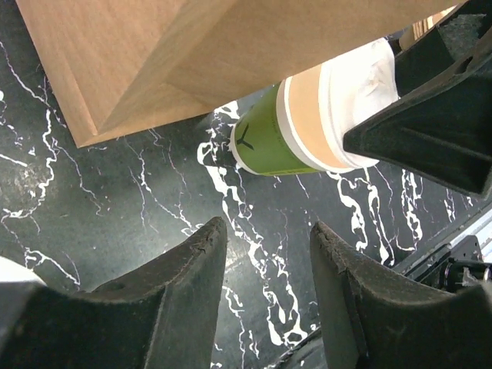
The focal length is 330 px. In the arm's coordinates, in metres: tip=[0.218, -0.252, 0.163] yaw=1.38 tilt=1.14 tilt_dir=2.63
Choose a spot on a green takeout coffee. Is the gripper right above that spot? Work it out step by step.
Green takeout coffee: pixel (267, 142)
Where the gripper would land: (166, 234)
Offset right in the image: about 0.051 m
Offset up in the image: about 0.068 m
Image right, in the arm's axes = (cos(yaw), sin(yaw)) = (cos(1.38), sin(1.38)) = (0.190, 0.982)
Image up, in the arm's axes = (-sin(yaw), cos(yaw)) = (-0.982, 0.190)
Move = offset right * image right + offset up * image up = 0.051 * (0.190, 0.982) + 0.068 * (-0.982, 0.190) = (-0.057, 0.063) m
New position = tip + move = (0.218, -0.252) + (-0.057, 0.063) = (0.161, -0.189) m
Length of the move = sqrt((-0.057)^2 + 0.063^2) = 0.085 m
Lined up (within 0.02 m)? 0.085 >= 0.02, so no
